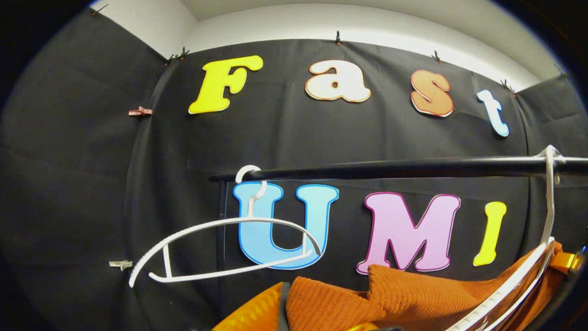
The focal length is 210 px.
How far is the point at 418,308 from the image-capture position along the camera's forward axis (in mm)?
77

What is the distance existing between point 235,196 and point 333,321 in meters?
0.59

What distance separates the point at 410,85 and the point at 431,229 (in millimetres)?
597

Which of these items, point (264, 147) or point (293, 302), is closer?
point (293, 302)

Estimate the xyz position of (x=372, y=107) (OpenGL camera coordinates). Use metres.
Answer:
(0.269, 0.233, -0.644)

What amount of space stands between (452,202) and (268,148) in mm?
654

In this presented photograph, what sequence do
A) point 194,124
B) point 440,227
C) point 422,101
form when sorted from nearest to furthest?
point 440,227 < point 422,101 < point 194,124

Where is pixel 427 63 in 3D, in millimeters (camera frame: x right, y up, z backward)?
(585, 540, -663)

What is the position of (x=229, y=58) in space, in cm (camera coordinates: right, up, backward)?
(-28.6, 55.9, -78.2)

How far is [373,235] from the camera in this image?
21.62 inches

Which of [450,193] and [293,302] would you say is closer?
[293,302]

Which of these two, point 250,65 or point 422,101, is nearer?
point 422,101

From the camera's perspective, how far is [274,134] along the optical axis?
66.0 centimetres

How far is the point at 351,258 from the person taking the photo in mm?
542

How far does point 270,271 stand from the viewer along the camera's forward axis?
569 mm

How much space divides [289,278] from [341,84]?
30.37 inches

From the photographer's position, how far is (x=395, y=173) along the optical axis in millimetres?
169

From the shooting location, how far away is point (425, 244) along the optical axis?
516mm

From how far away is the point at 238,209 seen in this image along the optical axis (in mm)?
619

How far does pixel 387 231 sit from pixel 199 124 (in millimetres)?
782

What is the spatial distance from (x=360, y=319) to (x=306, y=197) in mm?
534

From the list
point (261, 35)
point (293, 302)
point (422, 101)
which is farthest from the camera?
point (261, 35)

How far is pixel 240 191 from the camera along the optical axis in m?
0.61
